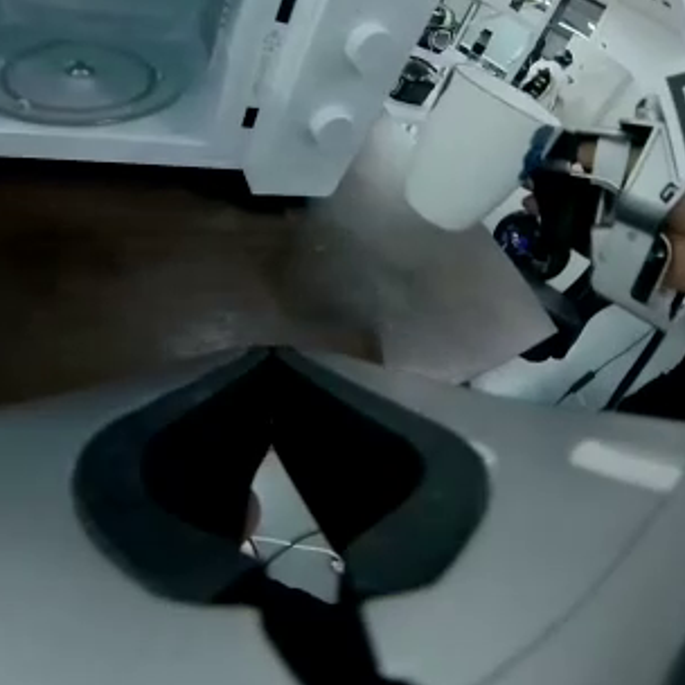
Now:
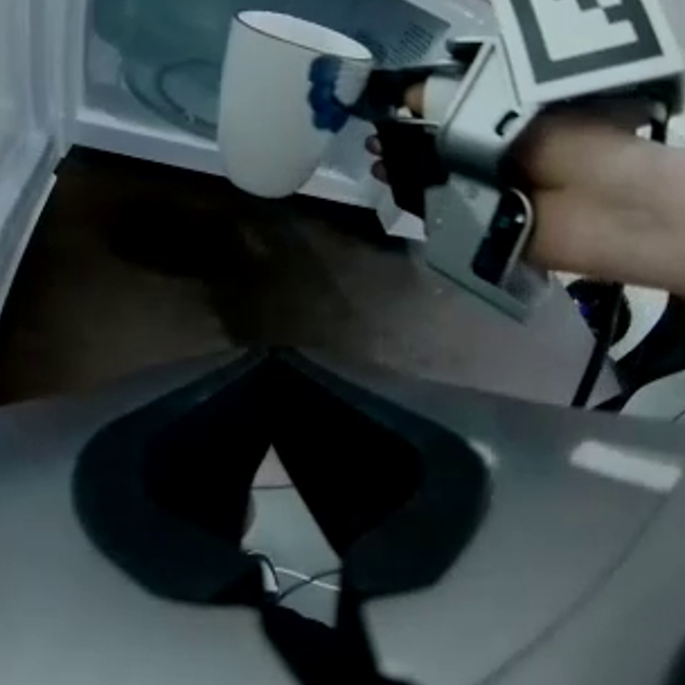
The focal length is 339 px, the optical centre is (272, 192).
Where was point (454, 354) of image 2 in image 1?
[335, 317]
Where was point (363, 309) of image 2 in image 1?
[221, 280]
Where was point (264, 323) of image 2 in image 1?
[99, 309]
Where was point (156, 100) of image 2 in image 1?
out of view
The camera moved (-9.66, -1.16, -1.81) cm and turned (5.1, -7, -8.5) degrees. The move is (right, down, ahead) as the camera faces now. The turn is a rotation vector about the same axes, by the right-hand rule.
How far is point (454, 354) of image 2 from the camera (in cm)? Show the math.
Same point in image 1: (335, 317)
Lens distortion: too large to triangulate
Depth ≈ 26.6 cm
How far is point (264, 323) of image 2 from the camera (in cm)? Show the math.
Same point in image 1: (99, 309)
Lens distortion: too large to triangulate
Depth ≈ 23.2 cm
